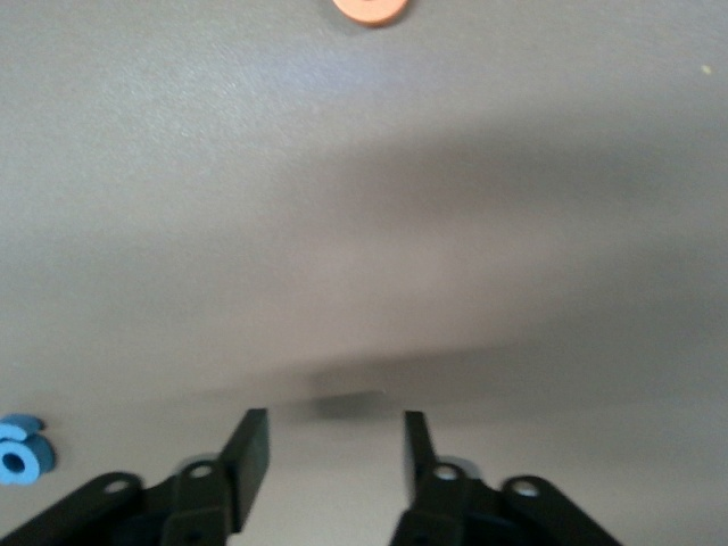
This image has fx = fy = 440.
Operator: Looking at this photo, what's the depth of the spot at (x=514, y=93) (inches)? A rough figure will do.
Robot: 6
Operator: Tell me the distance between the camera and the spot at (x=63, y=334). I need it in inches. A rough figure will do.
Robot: 7
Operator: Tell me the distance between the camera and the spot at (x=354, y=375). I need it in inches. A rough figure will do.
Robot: 7
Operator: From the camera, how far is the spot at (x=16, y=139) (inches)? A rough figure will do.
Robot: 6
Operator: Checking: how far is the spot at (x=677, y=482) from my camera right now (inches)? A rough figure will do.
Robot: 7
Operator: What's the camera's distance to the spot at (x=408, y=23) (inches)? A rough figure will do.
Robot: 5
